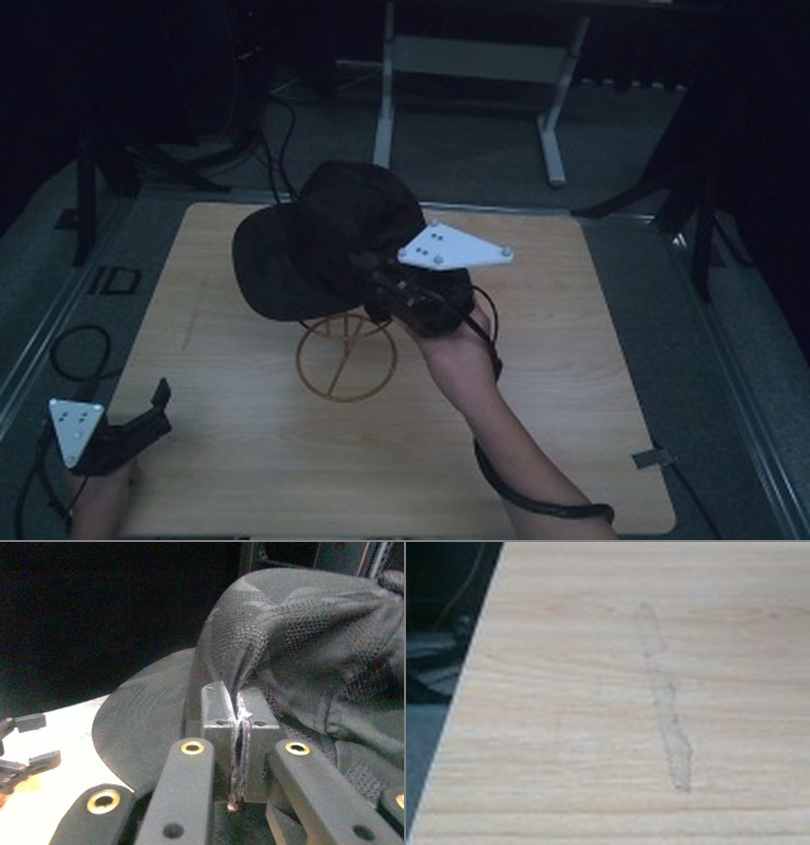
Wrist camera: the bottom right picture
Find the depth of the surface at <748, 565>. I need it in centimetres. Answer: From the lens, the surface at <748, 565> is about 40.2 centimetres away.
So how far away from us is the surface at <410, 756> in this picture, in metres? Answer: The camera is separated from the surface at <410, 756> by 1.173 metres.
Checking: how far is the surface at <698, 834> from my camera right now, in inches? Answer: The surface at <698, 834> sits 7.9 inches from the camera.
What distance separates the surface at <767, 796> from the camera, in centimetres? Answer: Relative to the camera, the surface at <767, 796> sits at a depth of 21.7 centimetres.
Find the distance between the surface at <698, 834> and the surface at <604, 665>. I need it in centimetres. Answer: Taking depth into account, the surface at <698, 834> and the surface at <604, 665> are 10.7 centimetres apart.
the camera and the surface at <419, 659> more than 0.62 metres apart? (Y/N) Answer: Y
